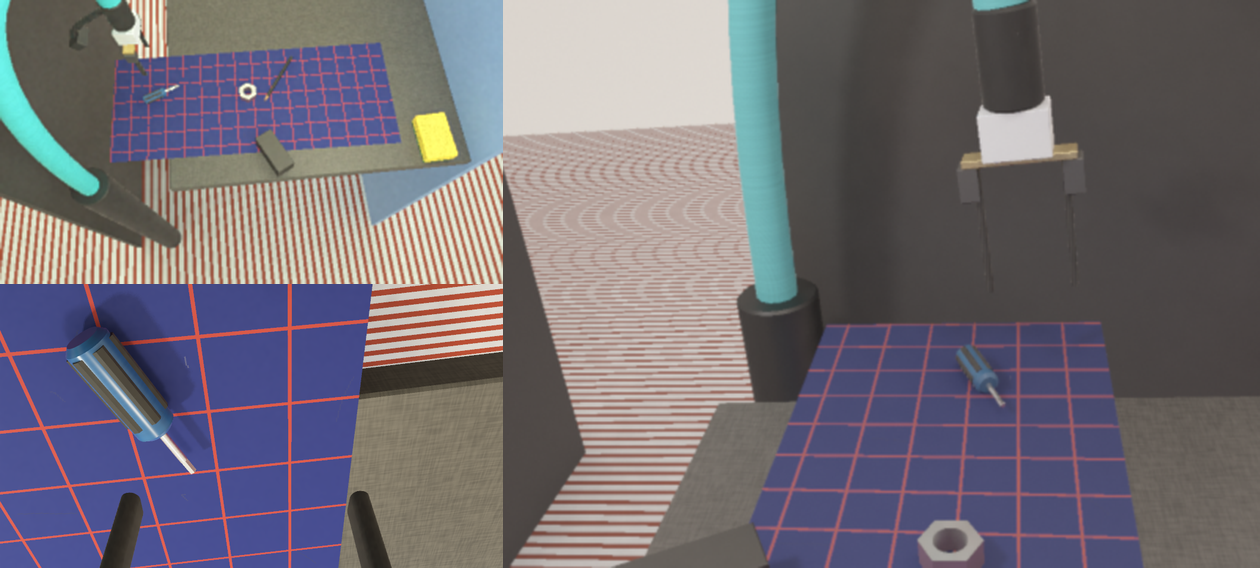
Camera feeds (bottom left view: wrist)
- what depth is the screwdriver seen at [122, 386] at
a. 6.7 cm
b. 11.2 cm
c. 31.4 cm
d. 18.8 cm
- d
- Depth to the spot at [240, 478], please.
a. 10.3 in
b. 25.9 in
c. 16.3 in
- a
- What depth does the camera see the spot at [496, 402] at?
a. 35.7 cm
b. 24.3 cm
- b
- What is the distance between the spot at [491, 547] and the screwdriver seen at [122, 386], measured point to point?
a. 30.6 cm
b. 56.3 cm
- a
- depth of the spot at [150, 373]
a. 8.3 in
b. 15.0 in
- a
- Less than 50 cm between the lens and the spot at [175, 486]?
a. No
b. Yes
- b
